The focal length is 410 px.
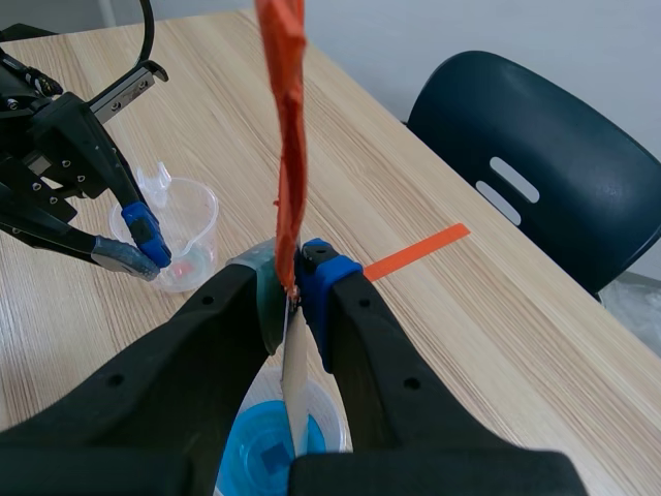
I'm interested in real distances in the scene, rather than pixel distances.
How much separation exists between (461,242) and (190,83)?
48.6 centimetres

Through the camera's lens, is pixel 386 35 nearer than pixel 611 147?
No

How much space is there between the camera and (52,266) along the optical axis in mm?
418

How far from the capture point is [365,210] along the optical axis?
0.513 metres

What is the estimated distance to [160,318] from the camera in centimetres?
39.6

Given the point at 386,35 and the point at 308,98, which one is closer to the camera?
the point at 308,98

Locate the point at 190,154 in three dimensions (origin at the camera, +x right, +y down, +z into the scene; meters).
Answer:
(-0.197, -0.123, 0.543)

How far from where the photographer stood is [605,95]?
0.876 meters

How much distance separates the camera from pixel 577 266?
0.583 m

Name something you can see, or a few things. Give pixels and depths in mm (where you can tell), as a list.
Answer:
- orange cloth [287,124]
- blue solution [263,439]: 322 mm

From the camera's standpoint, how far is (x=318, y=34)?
1.064m

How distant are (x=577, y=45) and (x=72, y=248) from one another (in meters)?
0.994

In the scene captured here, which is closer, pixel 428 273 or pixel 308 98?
pixel 428 273

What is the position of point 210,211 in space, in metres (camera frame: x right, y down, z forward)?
(-0.139, -0.038, 0.442)

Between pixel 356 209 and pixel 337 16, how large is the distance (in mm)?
732

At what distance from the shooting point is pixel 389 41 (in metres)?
1.007

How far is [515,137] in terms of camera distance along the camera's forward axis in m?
0.625

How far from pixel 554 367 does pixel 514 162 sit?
34.7cm
